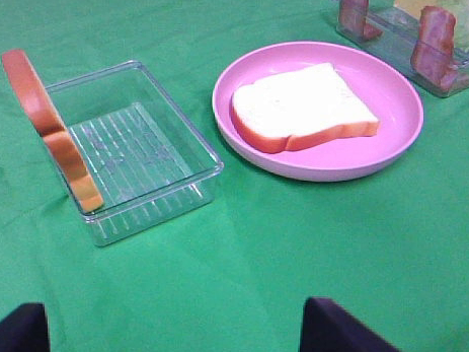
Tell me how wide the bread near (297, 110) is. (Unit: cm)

13.4cm

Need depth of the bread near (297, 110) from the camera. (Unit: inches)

20.4in

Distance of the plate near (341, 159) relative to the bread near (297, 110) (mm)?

69mm

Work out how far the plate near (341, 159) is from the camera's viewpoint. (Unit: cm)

49.6cm

